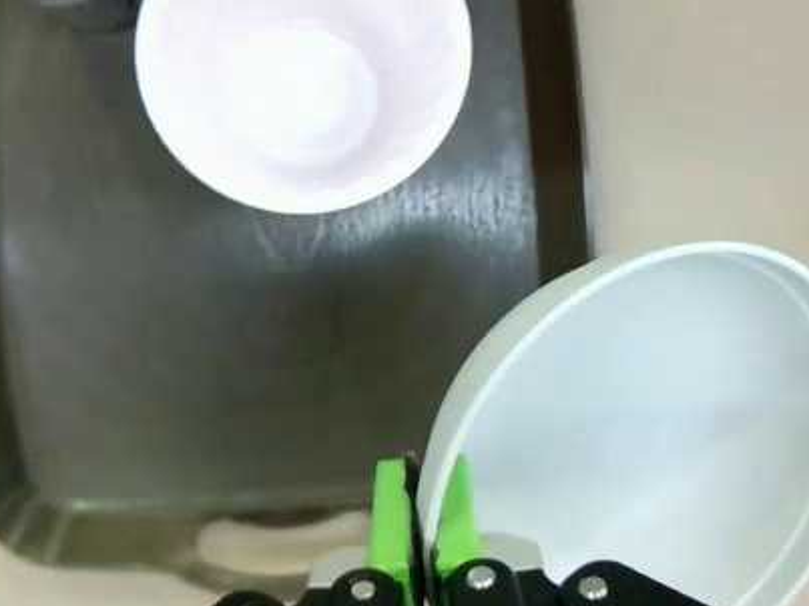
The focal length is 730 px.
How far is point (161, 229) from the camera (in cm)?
31.3
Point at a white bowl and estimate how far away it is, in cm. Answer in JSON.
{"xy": [302, 37], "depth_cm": 30.9}
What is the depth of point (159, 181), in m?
0.31
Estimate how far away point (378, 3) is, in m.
0.27
